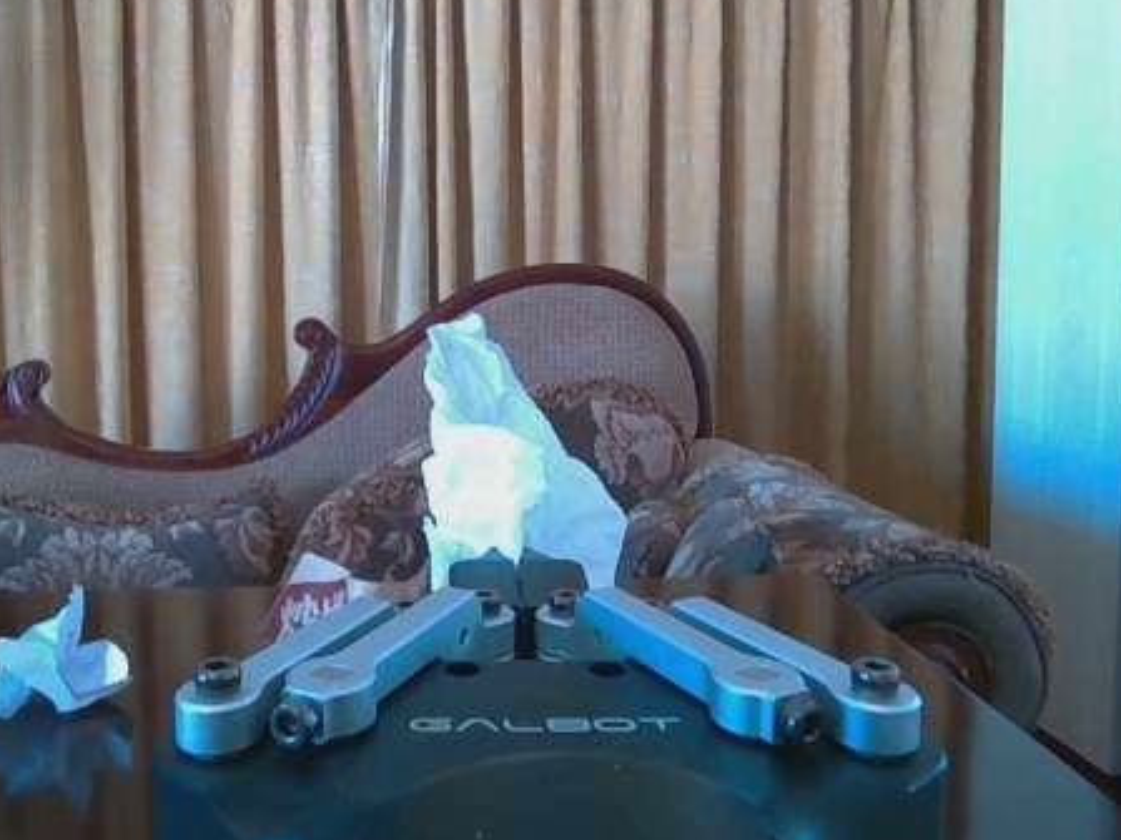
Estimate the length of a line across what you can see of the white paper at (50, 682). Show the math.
True span ≈ 5.1 cm
Edge pixels: (20, 637), (68, 710)
Span in the image = √((68 − 20)² + (710 − 637)²) = 87 px
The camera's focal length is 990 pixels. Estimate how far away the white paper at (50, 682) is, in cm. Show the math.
Distance = focal length × true span ÷ span in the image = 990 × 5.1 ÷ 87 = 58.0 cm
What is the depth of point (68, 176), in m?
2.44
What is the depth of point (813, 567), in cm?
121.0
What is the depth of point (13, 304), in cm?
246.6
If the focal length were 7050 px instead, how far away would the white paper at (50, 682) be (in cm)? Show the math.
Distance = focal length × true span ÷ span in the image = 7050 × 5.1 ÷ 87 = 413.3 cm
